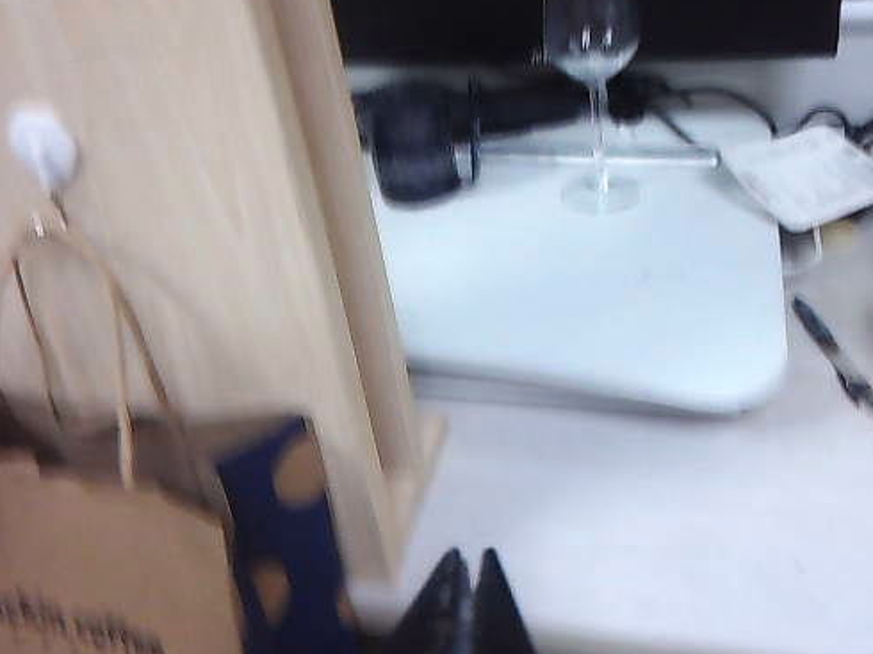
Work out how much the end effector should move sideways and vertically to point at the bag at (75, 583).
Left: 20.6 cm and down: 23.8 cm

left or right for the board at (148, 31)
Left

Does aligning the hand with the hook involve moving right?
No

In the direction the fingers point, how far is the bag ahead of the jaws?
Around 16.4 cm

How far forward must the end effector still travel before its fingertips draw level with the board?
Around 24.1 cm

